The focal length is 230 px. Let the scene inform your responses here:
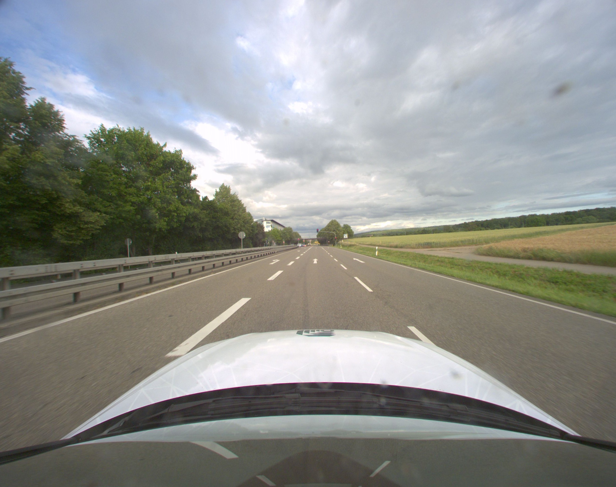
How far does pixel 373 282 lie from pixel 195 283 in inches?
269

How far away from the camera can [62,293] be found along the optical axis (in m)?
5.26

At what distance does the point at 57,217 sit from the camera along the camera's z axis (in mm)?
15344

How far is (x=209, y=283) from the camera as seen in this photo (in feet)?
29.6

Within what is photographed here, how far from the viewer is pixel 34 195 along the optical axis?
44.7 ft

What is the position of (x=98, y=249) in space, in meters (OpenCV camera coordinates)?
(-17.99, 0.64, 19.34)

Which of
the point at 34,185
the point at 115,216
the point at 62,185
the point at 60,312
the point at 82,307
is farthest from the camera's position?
the point at 115,216

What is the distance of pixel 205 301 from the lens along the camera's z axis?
6.08 meters

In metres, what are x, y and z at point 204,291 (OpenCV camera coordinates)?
(-3.55, 1.60, 7.62)

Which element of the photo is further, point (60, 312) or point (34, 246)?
point (34, 246)

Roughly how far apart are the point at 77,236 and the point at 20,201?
11.1ft

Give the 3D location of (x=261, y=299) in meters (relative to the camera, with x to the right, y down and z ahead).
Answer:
(-1.39, 1.56, 6.35)

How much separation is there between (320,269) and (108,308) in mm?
9004

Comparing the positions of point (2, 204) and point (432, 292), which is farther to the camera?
point (2, 204)

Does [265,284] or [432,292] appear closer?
[432,292]

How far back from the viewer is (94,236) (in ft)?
62.6

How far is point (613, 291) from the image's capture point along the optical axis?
24.9ft

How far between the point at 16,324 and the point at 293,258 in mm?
19722

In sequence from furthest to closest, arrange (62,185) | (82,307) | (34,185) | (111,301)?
(62,185), (34,185), (111,301), (82,307)

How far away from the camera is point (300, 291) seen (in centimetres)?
709

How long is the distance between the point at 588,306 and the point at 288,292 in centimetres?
703

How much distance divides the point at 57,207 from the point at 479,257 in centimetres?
2980

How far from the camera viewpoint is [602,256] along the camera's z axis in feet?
37.7
